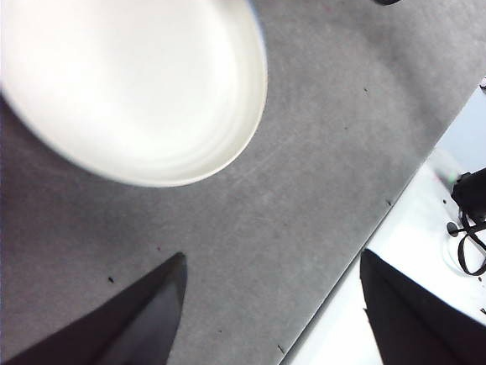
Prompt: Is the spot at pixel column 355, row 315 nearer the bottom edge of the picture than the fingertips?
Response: Yes

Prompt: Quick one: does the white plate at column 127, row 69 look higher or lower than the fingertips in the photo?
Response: Higher

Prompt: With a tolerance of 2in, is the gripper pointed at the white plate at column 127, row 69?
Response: No

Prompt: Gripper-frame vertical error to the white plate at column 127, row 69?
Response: Up by 1.6in

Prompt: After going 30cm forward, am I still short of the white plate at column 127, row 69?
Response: No

